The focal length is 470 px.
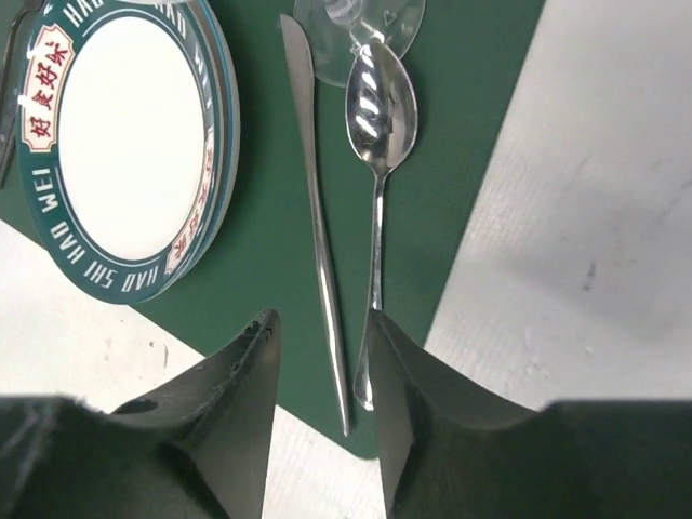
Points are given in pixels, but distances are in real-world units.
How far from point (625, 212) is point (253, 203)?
17.9 cm

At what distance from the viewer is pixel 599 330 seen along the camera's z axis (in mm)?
183

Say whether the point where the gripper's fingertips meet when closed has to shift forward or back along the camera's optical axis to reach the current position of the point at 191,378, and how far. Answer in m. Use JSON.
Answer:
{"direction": "back", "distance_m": 0.062}

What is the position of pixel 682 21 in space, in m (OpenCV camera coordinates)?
(0.112, -0.080, 0.159)

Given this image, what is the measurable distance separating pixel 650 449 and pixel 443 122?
18.6 cm

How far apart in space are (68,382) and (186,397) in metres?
0.39

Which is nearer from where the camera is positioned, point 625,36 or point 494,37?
point 625,36

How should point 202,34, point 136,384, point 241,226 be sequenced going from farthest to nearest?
point 136,384, point 241,226, point 202,34

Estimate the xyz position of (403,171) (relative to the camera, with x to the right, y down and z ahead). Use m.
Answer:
(0.025, -0.041, 0.215)

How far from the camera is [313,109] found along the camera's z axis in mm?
231

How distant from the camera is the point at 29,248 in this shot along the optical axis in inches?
15.61

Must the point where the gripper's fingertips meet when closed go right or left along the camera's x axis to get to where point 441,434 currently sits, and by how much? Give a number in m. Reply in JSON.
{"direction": "right", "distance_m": 0.021}

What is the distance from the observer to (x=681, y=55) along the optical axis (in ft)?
0.53

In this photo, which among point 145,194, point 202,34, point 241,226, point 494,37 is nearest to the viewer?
point 494,37

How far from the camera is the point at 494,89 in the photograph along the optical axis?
7.52 inches

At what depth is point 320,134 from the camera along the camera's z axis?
0.23m

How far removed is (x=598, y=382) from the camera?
0.610ft

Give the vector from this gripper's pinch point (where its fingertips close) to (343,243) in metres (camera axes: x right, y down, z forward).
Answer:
(0.007, -0.026, 0.086)

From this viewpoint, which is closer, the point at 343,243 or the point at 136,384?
the point at 343,243

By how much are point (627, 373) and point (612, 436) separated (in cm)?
17.5

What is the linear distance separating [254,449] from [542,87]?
0.548 ft

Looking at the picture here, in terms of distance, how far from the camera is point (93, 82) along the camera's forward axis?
11.73 inches

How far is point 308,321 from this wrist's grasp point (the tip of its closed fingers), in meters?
0.11

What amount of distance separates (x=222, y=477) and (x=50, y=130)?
0.35 metres

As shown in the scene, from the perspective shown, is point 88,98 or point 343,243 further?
point 88,98

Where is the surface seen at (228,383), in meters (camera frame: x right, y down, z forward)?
(-0.022, 0.023, 0.085)

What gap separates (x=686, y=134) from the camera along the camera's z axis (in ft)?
0.53
